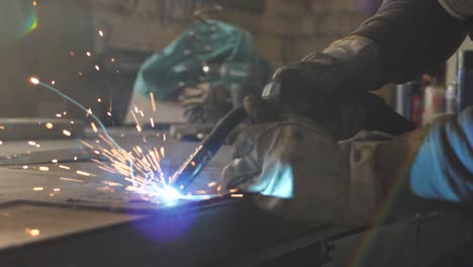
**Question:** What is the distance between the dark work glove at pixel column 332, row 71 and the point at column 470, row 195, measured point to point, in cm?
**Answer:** Roughly 26.3cm.

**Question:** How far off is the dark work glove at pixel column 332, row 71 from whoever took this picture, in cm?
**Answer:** Roughly 109.9cm.

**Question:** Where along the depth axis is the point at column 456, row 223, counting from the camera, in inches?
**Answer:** Roughly 46.5in.

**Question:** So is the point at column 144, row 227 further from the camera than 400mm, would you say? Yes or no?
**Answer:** Yes.

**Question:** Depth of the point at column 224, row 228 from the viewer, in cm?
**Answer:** Roughly 92.1cm.

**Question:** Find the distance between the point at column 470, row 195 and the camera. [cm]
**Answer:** Roughly 94.3cm.

